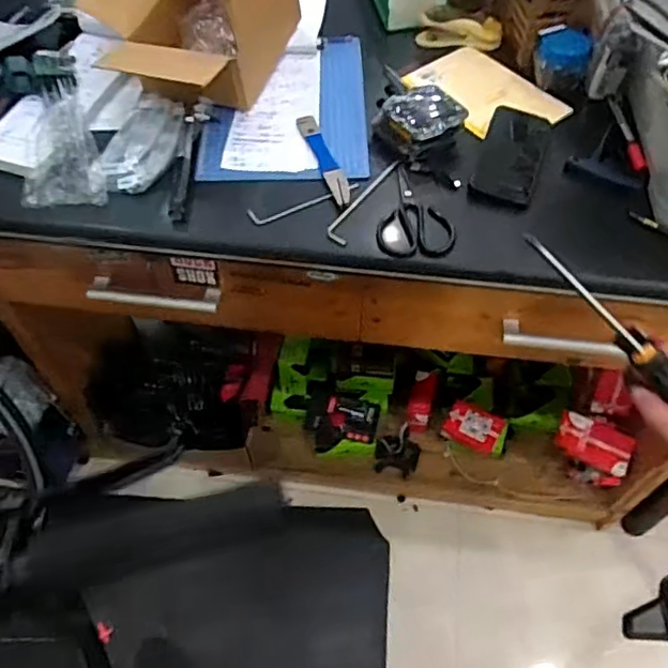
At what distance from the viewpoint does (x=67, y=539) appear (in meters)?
1.328

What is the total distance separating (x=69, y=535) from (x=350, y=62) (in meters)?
1.082

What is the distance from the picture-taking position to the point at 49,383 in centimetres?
122.3

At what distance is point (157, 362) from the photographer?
1.342 m

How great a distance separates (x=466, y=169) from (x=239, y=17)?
13.75 inches

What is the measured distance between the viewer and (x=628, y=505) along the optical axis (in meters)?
1.355

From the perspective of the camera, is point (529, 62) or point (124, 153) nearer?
point (124, 153)

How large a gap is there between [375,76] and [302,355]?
0.604 meters

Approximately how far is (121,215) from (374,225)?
0.327 metres

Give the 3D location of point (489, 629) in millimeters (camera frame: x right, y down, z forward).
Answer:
(332, 631, 1355)

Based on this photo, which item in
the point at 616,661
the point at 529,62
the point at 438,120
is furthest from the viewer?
the point at 616,661

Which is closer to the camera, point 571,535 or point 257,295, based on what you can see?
point 257,295

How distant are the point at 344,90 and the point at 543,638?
1.167 m

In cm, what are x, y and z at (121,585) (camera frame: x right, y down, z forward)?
(-45.3, 53.5, 135.3)

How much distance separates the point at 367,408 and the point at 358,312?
58.4 cm

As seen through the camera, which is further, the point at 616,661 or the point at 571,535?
the point at 571,535

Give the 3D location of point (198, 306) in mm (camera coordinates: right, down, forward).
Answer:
(-183, -37, 860)

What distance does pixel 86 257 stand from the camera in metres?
0.868

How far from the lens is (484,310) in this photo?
32.66 inches

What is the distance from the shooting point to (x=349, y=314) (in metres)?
0.884

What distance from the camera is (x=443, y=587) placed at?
1.389 m

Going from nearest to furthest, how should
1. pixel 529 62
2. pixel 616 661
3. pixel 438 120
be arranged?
pixel 438 120 < pixel 529 62 < pixel 616 661

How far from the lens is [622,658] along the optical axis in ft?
4.246
